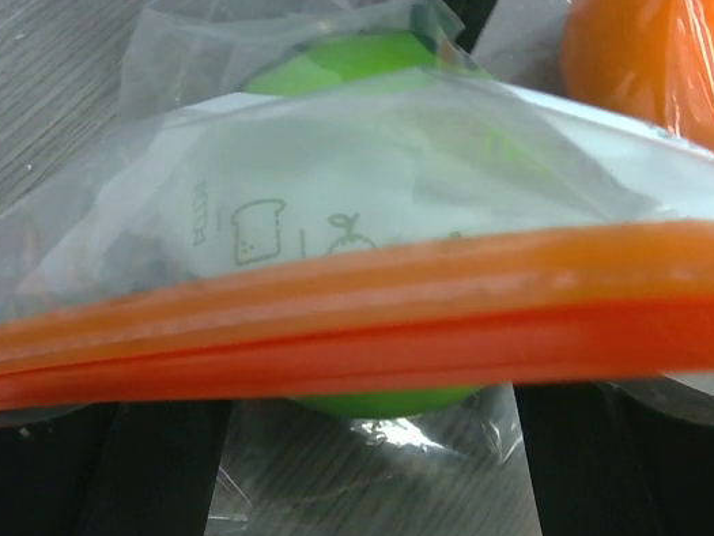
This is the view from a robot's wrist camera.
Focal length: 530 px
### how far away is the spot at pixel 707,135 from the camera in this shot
13.1 centimetres.

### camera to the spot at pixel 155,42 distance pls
17.5 centimetres.

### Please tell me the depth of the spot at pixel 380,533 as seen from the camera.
14.6 centimetres.

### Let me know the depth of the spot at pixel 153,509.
9.3 centimetres.

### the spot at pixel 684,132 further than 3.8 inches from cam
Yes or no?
Yes.

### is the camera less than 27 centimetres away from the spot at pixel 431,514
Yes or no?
Yes.

